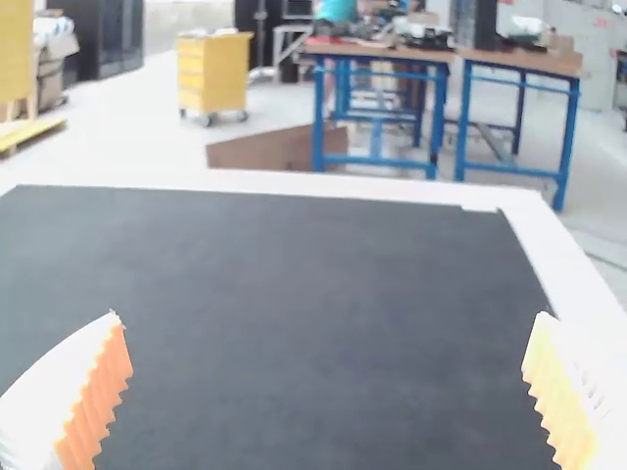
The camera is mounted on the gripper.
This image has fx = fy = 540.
camera-to-spot at pixel column 123, row 55 distance: 747 cm.
point-to-point distance the spot at pixel column 123, row 55–the spot at pixel column 91, row 148: 392 cm.
camera-nearest of the spot at pixel column 456, row 298 and the spot at pixel column 91, row 148: The spot at pixel column 456, row 298.
distance from the spot at pixel column 337, row 51 to the spot at pixel column 456, row 298: 238 cm.
